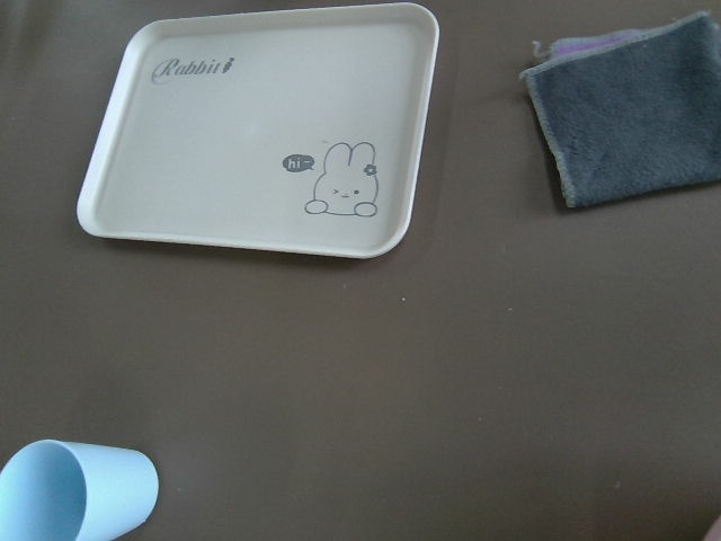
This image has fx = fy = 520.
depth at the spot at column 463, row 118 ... 40 cm
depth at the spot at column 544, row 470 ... 32 cm
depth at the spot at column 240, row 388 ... 39 cm
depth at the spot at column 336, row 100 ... 44 cm
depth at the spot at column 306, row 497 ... 36 cm
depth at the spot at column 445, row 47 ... 42 cm
